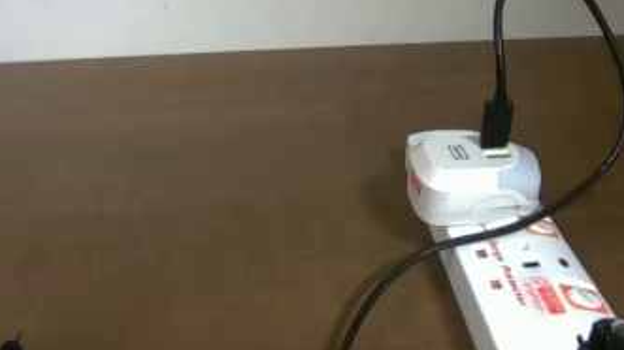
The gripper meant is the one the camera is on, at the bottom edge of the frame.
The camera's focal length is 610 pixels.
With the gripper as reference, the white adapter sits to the right.
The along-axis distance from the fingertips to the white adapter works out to 15.6 centimeters.
